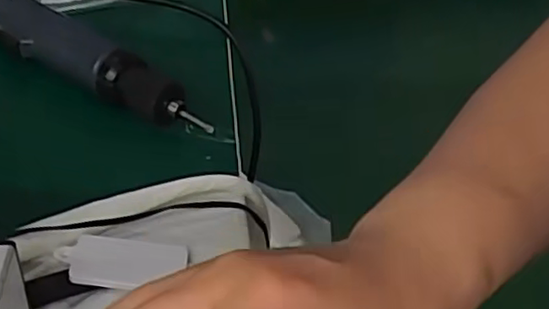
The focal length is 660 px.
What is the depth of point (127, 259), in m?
0.34
